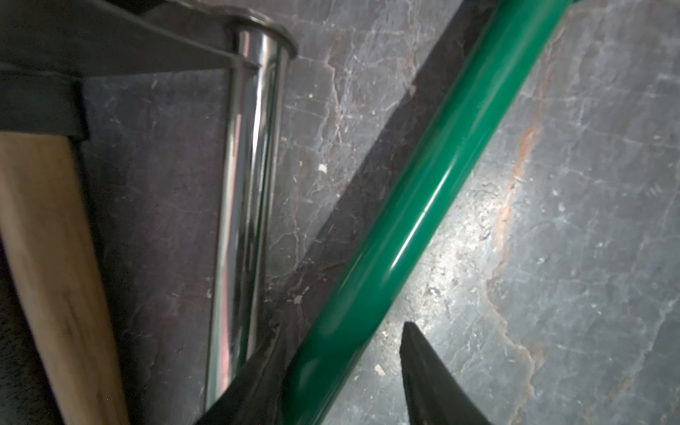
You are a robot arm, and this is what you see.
**Which way to the green hoe at (423,191) from the tool tip, left or right?**
Right.

**For alignment with the green hoe at (423,191), how much vertical motion in the tool frame does the gripper need?**
Up by 5 cm.

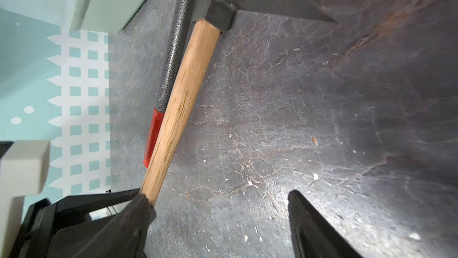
**Which way to the handle at (183,94) from the tool tip, left or right?**
Left.

**For alignment with the handle at (183,94), how much vertical motion in the tool frame does the gripper need?**
Up by 2 cm.

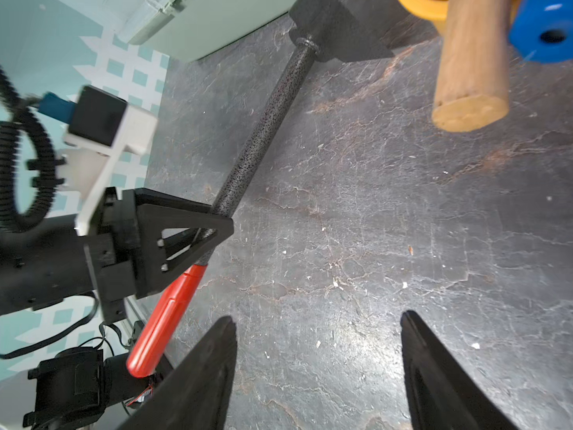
**Which way to the red handle at (170,313) from the tool tip, left or right?**
Left.

